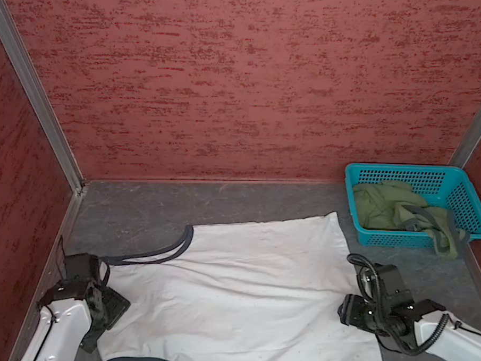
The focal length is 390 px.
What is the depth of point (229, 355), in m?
0.883
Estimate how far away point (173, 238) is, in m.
1.103
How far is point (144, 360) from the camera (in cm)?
87.0
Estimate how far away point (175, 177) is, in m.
1.272
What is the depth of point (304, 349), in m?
0.895
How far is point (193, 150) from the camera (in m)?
1.179
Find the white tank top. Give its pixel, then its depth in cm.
(252, 307), 96.2 cm
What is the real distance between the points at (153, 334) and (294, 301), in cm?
34.9
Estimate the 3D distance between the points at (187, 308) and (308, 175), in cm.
58.9
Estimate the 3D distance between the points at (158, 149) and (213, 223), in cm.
28.4
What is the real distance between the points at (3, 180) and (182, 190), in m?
0.488
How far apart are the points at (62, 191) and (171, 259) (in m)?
0.455
